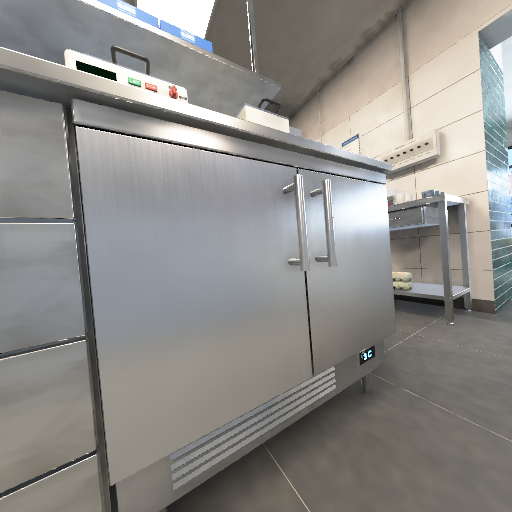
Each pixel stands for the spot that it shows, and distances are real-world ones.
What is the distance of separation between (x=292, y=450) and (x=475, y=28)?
287.6cm

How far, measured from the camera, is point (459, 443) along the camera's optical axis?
0.586 metres

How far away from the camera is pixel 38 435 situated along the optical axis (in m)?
0.283

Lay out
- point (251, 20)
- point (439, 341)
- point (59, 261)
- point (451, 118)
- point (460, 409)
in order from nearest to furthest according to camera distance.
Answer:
point (59, 261) → point (460, 409) → point (439, 341) → point (251, 20) → point (451, 118)

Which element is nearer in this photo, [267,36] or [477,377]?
[477,377]

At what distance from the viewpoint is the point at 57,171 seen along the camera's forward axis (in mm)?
300

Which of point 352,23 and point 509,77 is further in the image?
point 509,77

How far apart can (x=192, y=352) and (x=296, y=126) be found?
141.77 inches

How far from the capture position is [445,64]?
5.326 feet

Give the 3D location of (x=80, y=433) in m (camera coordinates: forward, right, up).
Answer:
(0.305, -0.270, -0.273)

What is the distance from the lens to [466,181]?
61.96 inches

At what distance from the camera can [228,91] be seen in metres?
1.192

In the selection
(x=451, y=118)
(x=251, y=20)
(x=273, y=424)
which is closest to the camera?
(x=273, y=424)

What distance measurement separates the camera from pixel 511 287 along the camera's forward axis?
1.804 m

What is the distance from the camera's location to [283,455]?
593 mm

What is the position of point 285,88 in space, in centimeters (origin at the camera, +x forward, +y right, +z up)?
(264.5, 39.4, 223.5)

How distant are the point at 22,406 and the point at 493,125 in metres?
2.924

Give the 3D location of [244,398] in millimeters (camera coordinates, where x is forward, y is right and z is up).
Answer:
(431, -25, -310)

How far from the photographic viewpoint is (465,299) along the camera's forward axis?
1581 mm

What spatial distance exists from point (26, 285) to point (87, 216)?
4.88 inches

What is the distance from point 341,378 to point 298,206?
601 mm

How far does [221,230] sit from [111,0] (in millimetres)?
1163

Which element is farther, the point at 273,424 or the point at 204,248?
the point at 273,424
